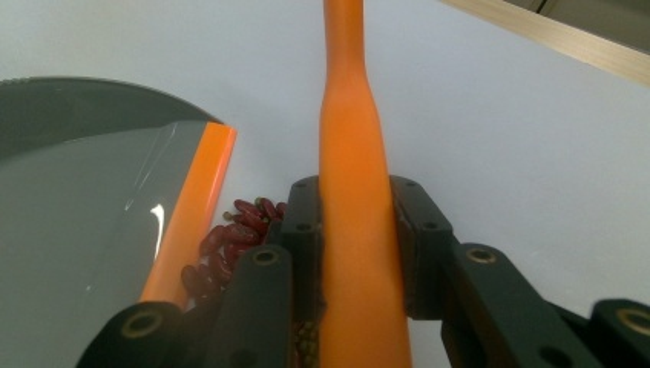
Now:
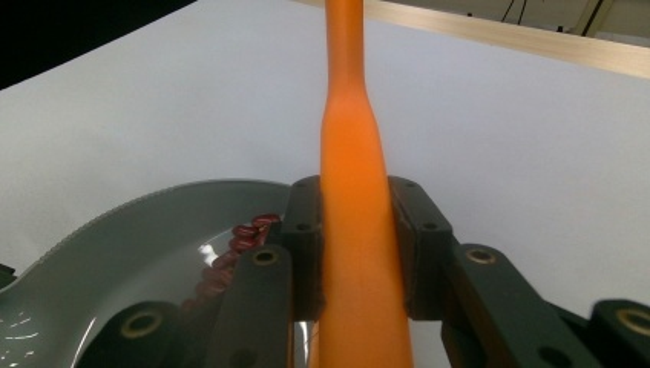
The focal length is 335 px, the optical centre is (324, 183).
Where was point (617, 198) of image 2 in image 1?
[499, 154]
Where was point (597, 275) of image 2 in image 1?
[463, 220]
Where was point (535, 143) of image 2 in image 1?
[442, 96]
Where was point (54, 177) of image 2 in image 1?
out of view
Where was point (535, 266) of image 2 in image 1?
hidden
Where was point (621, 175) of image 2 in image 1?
[509, 134]
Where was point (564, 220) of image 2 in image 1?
[449, 169]
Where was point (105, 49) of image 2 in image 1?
out of view
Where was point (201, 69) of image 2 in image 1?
out of view
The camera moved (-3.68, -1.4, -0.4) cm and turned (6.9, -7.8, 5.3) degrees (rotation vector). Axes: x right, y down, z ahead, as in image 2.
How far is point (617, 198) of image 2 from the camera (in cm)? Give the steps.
In image 1: (499, 154)
Lens distortion: small
Corrected for the turn = (499, 154) rotated by (-6.9, 7.8, -5.3) degrees = (559, 174)
Disparity in x = 559 - 617 = -58 px
Pixels from centre = 559 - 324 = 235 px
Depth = (focal length * move right - pixels from centre * move ahead) / disparity = (335 * (-3.68) - 235 * (-0.4)) / (-58) = (-1232.8 - (-94)) / (-58) = -1138.8 / (-58) = 19.6 cm
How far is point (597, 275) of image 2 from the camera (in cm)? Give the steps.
In image 1: (463, 220)
Lens distortion: small
Corrected for the turn = (463, 220) rotated by (-6.9, 7.8, -5.3) degrees = (529, 249)
Disparity in x = 529 - 597 = -68 px
Pixels from centre = 529 - 324 = 205 px
Depth = (focal length * move right - pixels from centre * move ahead) / disparity = (335 * (-3.68) - 205 * (-0.4)) / (-68) = (-1232.8 - (-82)) / (-68) = -1150.8 / (-68) = 16.9 cm
